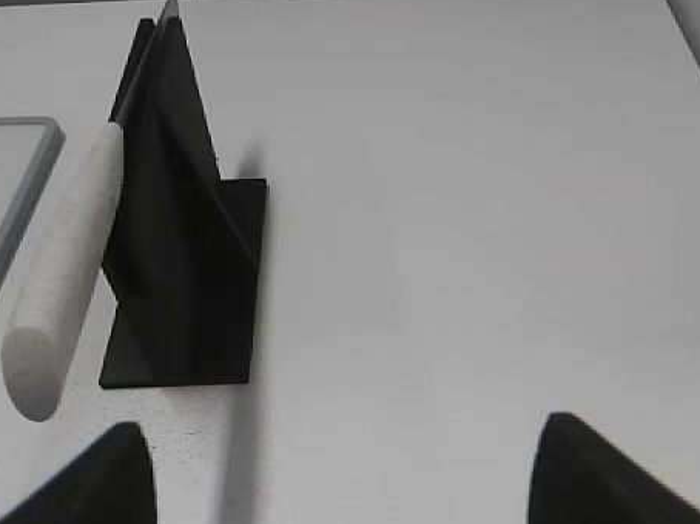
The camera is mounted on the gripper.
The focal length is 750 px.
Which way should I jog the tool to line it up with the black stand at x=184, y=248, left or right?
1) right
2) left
2

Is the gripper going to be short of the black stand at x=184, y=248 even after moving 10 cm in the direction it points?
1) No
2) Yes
2

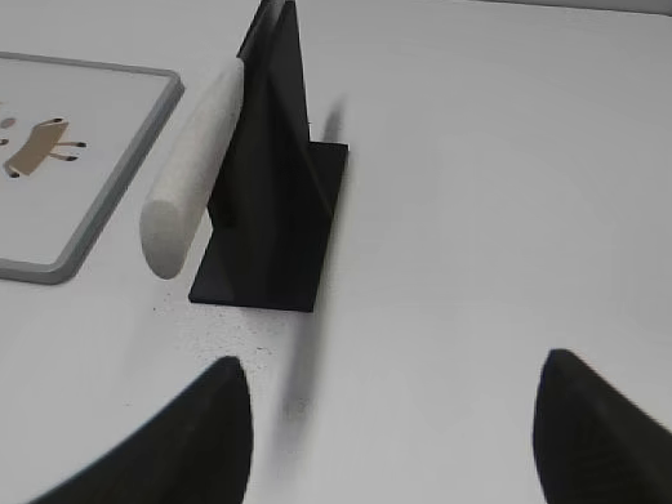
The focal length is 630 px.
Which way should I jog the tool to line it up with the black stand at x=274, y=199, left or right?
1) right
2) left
2

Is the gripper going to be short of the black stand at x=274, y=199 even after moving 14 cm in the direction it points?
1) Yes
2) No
1

